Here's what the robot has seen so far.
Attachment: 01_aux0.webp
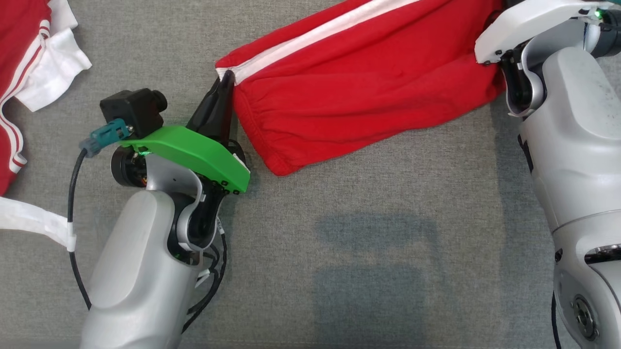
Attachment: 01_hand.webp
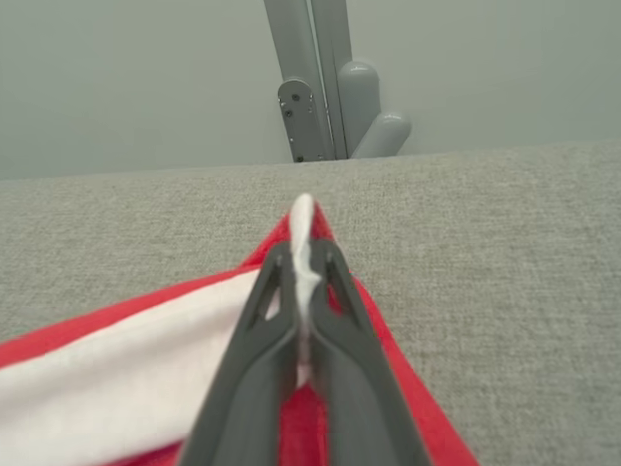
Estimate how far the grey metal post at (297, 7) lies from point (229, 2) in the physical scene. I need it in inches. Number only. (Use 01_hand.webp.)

2.4

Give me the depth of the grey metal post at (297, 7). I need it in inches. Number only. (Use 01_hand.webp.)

17.2

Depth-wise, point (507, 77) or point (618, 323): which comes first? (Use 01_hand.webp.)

point (618, 323)

